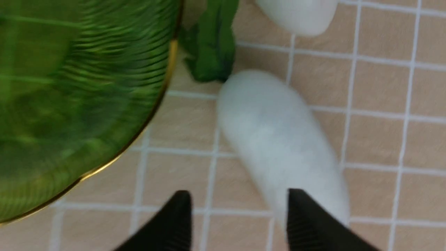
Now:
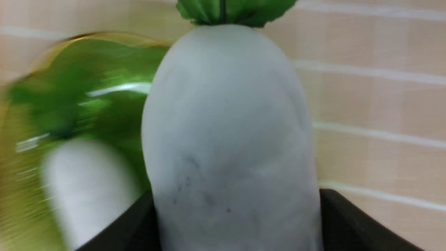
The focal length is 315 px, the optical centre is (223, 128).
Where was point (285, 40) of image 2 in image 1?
out of view
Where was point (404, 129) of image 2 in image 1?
out of view
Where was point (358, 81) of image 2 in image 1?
out of view
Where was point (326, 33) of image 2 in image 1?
out of view
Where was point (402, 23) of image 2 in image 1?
out of view
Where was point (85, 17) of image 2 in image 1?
out of view
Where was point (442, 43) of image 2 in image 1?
out of view
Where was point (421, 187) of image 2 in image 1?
out of view
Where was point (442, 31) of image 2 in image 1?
out of view
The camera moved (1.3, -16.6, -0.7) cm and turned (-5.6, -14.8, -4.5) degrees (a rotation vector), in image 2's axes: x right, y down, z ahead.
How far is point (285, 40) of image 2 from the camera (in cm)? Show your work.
Match in image 1: out of view, so can't triangulate
Depth ≈ 22.2 cm
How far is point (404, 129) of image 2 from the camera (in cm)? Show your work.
Match in image 1: out of view, so can't triangulate
Depth ≈ 21.6 cm
